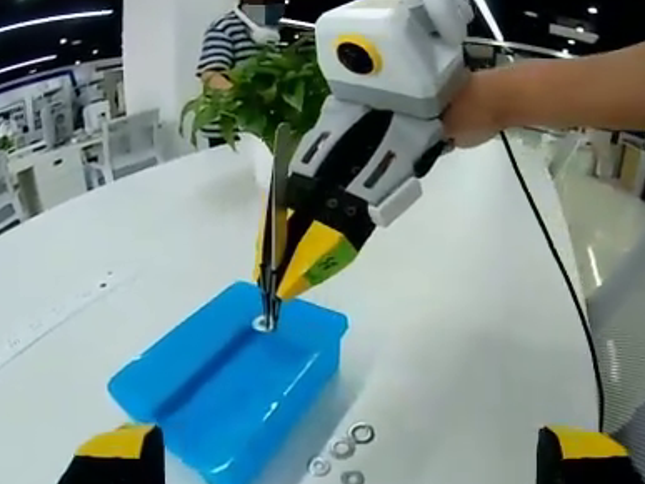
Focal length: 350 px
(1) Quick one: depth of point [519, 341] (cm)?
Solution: 31.4 cm
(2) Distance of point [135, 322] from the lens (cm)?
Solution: 35.6 cm
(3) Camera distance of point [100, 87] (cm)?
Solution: 404.2 cm
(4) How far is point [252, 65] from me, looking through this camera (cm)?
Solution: 67.3 cm
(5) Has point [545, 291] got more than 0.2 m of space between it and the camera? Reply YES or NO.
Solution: YES
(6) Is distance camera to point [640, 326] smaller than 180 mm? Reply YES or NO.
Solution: NO
